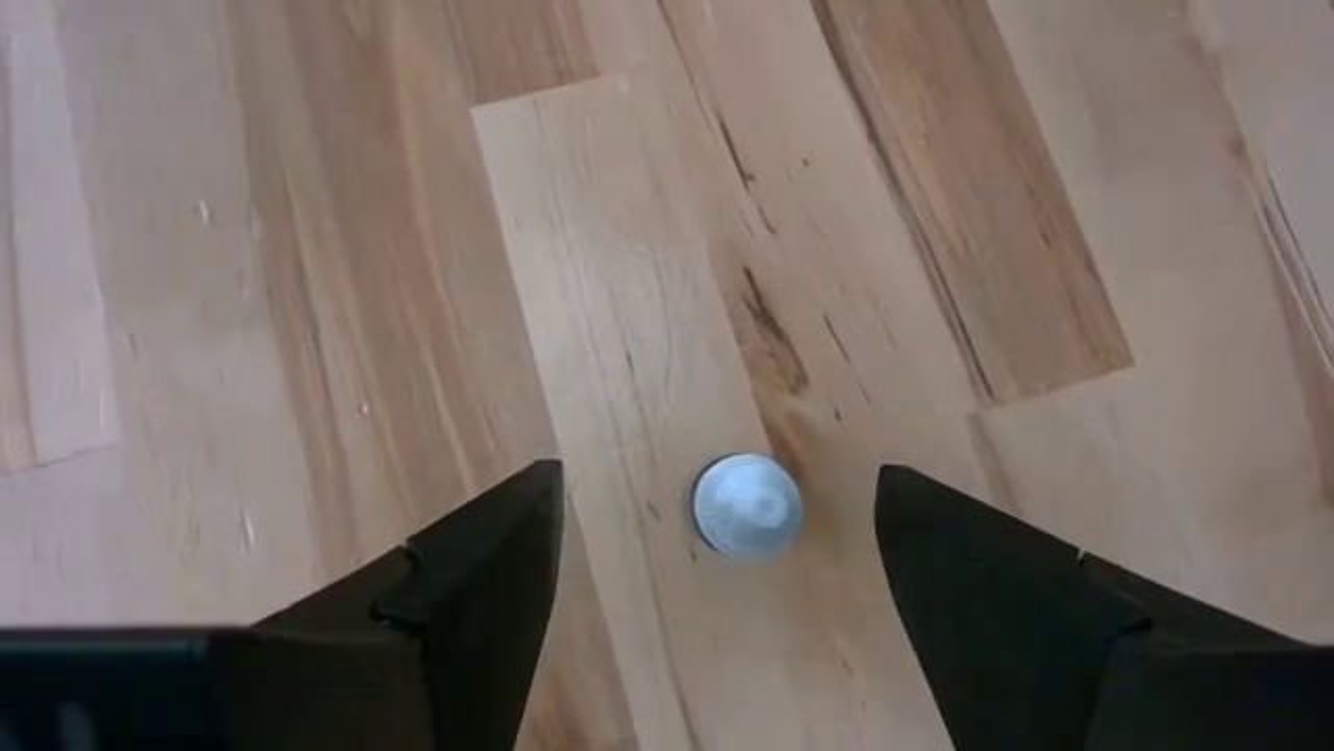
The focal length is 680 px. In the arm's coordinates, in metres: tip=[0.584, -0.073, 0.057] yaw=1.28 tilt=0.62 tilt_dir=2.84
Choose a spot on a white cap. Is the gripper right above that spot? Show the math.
White cap: at (745, 503)
Where the gripper would land: (734, 499)
Error right in the image ~ 0.002 m
Error up in the image ~ -0.002 m
Image right, in the arm's axes = (cos(yaw), sin(yaw)) = (cos(1.28), sin(1.28)) = (0.287, 0.958)
Image up, in the arm's axes = (-sin(yaw), cos(yaw)) = (-0.958, 0.287)
Move = error right * image right + error up * image up = 0.002 * (0.287, 0.958) + (-0.002) * (-0.958, 0.287) = (0.002, 0.001) m
Target = tip + move = (0.584, -0.073) + (0.002, 0.001) = (0.586, -0.072) m
Length of the move = sqrt(0.002**2 + 0.001**2) = 0.002 m
Lined up (within 0.02 m)? 0.002 < 0.02, so yes
